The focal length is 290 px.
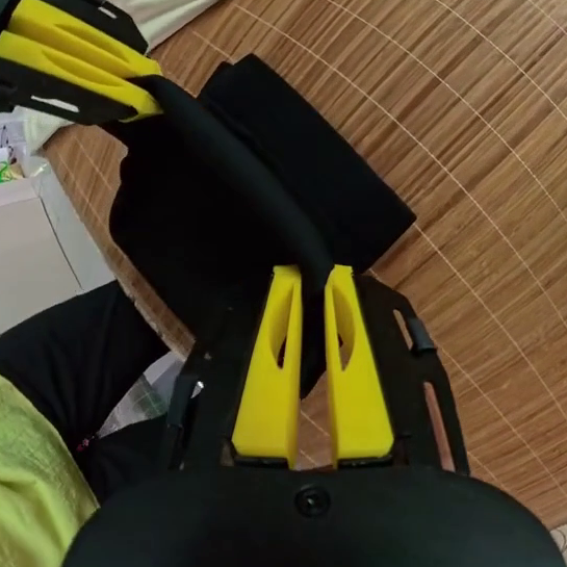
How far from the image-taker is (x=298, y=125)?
21.0 centimetres

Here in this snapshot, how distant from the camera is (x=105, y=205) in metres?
0.364

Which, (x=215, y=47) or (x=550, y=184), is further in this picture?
(x=215, y=47)

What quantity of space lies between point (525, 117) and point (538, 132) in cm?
1.5

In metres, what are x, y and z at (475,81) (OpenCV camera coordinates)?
(0.138, -0.150, 0.151)

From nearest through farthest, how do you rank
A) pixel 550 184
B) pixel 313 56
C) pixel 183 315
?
pixel 550 184, pixel 313 56, pixel 183 315

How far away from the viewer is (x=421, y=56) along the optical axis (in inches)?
6.41

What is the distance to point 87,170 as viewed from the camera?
1.197 ft

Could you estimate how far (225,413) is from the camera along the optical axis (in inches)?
2.65

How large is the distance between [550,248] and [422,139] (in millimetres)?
133

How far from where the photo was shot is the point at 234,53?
8.88 inches

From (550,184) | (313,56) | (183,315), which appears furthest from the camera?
(183,315)

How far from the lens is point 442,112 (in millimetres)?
172

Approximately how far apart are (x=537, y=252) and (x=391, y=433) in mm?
211

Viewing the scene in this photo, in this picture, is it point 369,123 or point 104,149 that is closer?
point 369,123

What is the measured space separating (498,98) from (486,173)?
0.060 meters

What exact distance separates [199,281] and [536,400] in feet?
1.202

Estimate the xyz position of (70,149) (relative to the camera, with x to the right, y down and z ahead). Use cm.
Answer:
(-35.4, -21.3, 37.5)

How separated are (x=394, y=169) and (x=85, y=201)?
0.435m

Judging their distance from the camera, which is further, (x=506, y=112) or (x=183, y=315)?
(x=183, y=315)

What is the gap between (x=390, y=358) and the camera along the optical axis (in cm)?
7.7

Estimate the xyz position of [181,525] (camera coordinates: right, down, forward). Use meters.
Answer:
(-0.020, 0.044, 0.041)

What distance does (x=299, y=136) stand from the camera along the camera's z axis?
212 mm
